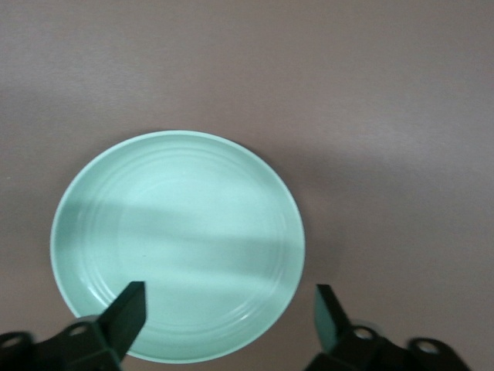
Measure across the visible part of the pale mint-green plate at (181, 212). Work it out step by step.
Physical size ≈ 19.7 cm
Edge pixels: (79, 173), (279, 315)
Size in the image = √((279 − 79)² + (315 − 173)²) = 245 px
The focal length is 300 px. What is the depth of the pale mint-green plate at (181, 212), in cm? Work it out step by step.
Depth = focal length × physical size / size in the image = 300 × 19.7 / 245 = 24.1 cm
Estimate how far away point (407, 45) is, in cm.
25.1
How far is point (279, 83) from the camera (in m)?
0.247
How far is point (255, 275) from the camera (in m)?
0.270
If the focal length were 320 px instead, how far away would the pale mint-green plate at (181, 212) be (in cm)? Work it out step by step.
Depth = focal length × physical size / size in the image = 320 × 19.7 / 245 = 25.7 cm
